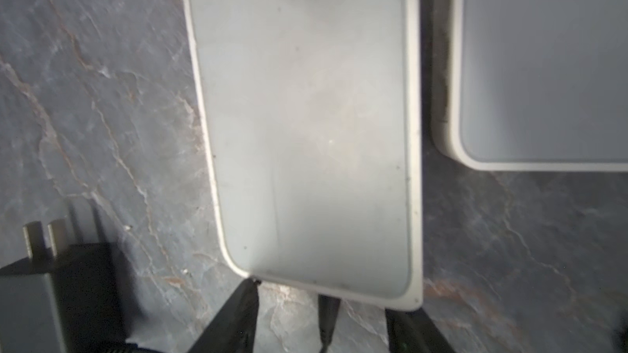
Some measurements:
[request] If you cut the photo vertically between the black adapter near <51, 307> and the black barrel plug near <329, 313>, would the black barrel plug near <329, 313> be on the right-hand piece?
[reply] Yes.
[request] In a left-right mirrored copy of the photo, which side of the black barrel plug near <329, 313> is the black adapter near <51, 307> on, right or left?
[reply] Right.
